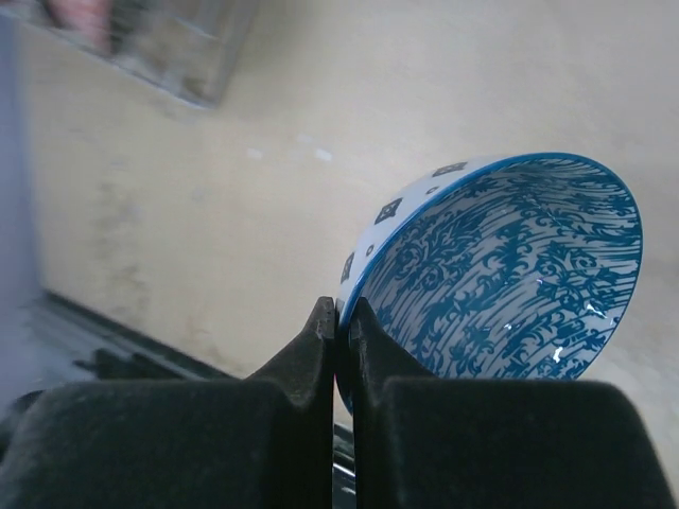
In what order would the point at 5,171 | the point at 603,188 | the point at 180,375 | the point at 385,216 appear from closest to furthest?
the point at 385,216 < the point at 603,188 < the point at 180,375 < the point at 5,171

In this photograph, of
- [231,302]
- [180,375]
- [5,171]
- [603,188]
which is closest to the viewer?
[603,188]

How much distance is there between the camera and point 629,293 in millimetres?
162

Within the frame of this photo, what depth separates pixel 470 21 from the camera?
25.4 cm

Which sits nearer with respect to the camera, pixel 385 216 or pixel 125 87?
pixel 385 216

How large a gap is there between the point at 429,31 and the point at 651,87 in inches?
5.21

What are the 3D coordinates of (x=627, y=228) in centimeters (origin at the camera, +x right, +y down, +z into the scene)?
(10.7, -1.2, 15.7)

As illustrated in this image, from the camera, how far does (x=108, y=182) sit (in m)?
0.479

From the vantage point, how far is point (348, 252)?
330 millimetres

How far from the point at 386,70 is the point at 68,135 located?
42.8 cm

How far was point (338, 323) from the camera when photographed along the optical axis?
0.381ft

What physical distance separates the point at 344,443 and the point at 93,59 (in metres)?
0.478

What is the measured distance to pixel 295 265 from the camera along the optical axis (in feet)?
1.183

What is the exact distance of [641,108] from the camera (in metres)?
0.220

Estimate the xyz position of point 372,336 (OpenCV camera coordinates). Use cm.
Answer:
(0.6, 1.9, 10.3)

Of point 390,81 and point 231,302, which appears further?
point 231,302

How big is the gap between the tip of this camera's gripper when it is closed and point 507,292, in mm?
77

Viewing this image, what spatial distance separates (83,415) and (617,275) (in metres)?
0.184

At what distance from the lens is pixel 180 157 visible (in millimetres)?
408

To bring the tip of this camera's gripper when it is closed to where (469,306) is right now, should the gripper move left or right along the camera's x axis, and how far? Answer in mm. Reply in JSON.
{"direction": "right", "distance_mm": 54}

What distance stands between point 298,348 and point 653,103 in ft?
0.774

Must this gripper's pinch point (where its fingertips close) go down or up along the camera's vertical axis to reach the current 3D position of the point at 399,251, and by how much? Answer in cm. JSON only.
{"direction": "up", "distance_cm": 1.9}

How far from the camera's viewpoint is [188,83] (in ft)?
1.243

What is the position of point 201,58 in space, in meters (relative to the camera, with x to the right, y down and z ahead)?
(-0.129, -0.179, 0.366)

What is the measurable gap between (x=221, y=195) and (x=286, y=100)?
0.371 ft

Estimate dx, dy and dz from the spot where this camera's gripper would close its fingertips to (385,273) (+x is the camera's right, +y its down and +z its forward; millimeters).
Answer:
(16, -11, 6)

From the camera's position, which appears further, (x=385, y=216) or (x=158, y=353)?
(x=158, y=353)
